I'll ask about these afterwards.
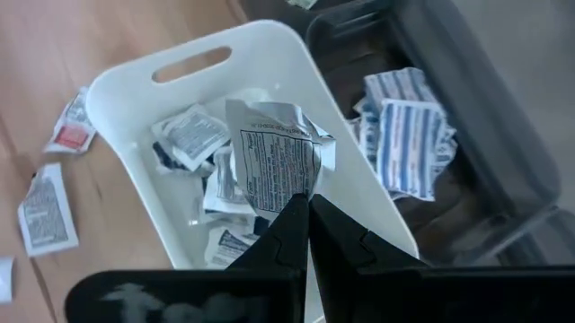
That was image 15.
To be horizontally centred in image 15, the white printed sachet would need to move right.
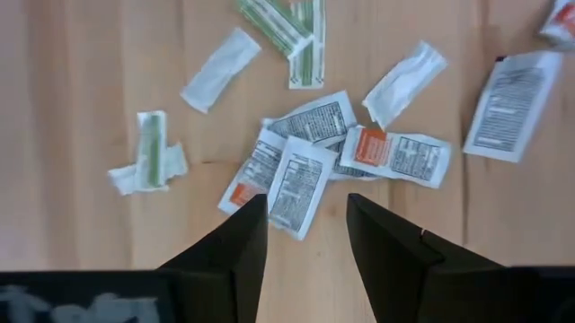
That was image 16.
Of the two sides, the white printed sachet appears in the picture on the right.
